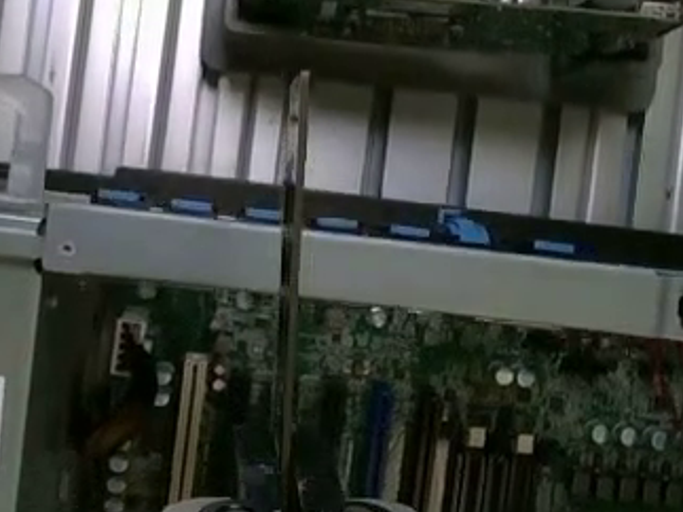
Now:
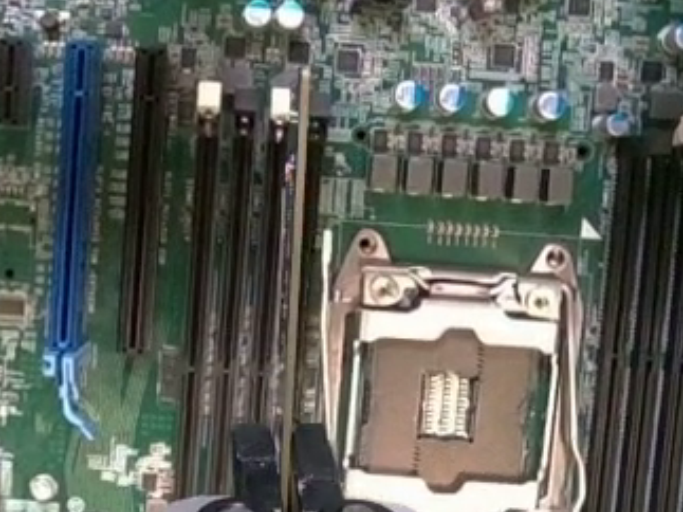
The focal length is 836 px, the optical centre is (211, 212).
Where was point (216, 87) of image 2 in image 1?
[481, 432]
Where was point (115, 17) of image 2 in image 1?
[401, 365]
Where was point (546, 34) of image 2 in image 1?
out of view
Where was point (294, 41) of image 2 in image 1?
[521, 388]
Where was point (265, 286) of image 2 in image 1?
out of view
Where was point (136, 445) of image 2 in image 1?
out of view
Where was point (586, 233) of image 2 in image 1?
out of view
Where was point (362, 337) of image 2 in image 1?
out of view
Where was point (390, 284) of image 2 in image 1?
out of view
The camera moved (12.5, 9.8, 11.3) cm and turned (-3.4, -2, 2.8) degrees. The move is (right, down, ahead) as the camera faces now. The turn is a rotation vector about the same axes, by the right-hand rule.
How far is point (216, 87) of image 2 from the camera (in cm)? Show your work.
Same point in image 1: (481, 432)
Lens distortion: small
With the camera's turn undone = (481, 432) rotated by (3.4, 2, -2.8) degrees = (519, 368)
Shift in x = 519 − 216 = 303 px
Pixels from centre = 519 − 211 = 308 px
Depth = (focal length × move right − pixels from centre × move ahead) ÷ shift = (836 × 12.5 − 308 × 11.3) ÷ 303 = (10450 − 3480.4) ÷ 303 = 6969.6 ÷ 303 = 23.0 cm
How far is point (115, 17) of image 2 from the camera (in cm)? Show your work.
Same point in image 1: (401, 365)
Lens distortion: small
With the camera's turn undone = (401, 365) rotated by (3.4, 2, -2.8) degrees = (436, 305)
Shift in x = 436 − 115 = 321 px
Pixels from centre = 436 − 211 = 225 px
Depth = (focal length × move right − pixels from centre × move ahead) ÷ shift = (836 × 12.5 − 225 × 11.3) ÷ 321 = (10450 − 2542.5) ÷ 321 = 7907.5 ÷ 321 = 24.6 cm
